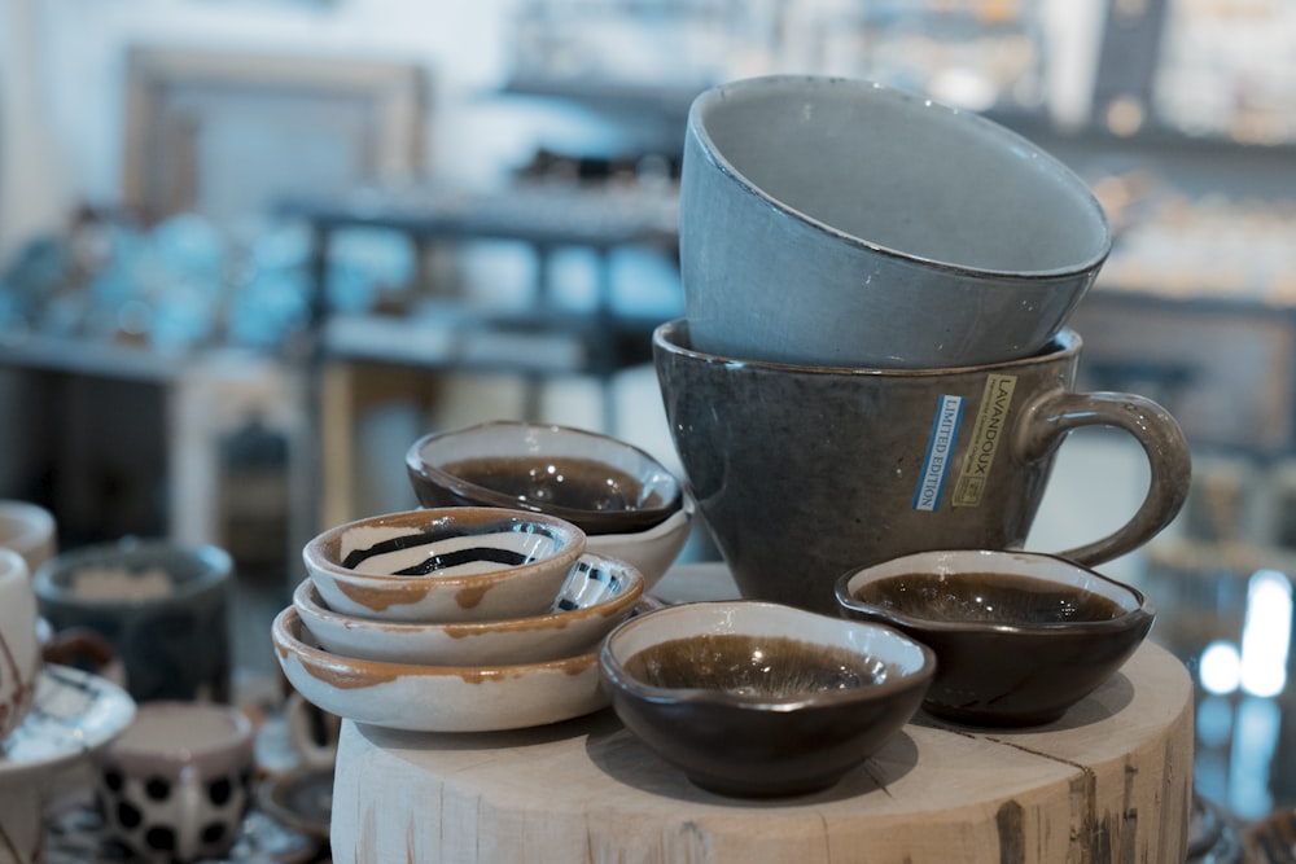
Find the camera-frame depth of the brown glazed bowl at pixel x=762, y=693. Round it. From where the picture was taken, the brown glazed bowl at pixel x=762, y=693 is about 57 cm away.
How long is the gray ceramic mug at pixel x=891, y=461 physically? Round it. The physical length of the gray ceramic mug at pixel x=891, y=461 comes to roughly 15 cm.
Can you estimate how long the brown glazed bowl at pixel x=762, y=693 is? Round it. The length of the brown glazed bowl at pixel x=762, y=693 is about 8 cm.
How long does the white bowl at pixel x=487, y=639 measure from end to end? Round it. Tip to tip, the white bowl at pixel x=487, y=639 measures about 8 cm.
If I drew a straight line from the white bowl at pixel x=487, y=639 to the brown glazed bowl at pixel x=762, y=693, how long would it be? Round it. As the crow flies, the white bowl at pixel x=487, y=639 to the brown glazed bowl at pixel x=762, y=693 is 8 cm.
